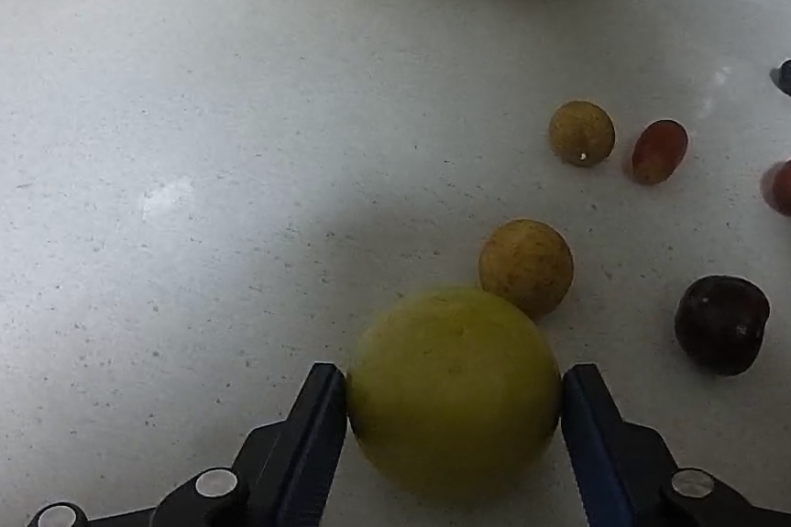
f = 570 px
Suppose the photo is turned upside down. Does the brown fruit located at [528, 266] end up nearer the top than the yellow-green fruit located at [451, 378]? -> No
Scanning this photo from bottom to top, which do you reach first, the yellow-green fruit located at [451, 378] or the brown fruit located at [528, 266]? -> The yellow-green fruit
